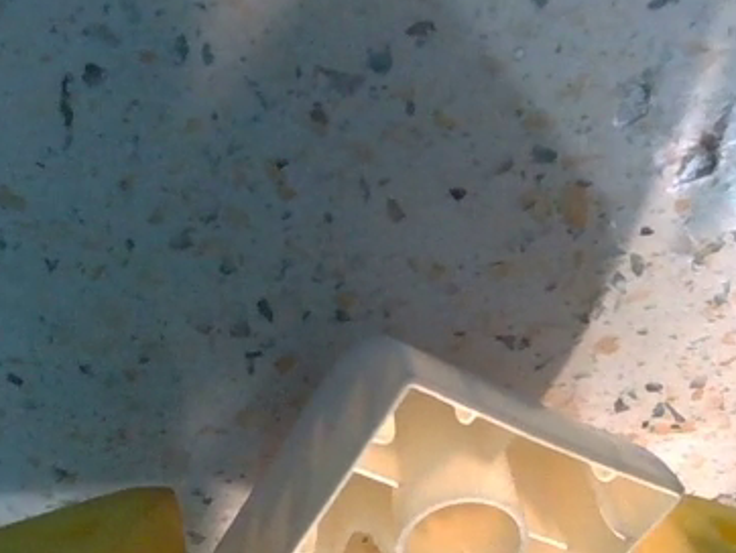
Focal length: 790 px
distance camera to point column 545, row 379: 4 inches.
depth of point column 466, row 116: 3 inches.
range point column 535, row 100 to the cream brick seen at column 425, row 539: 2 inches.
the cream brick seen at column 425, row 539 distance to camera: 3 inches.
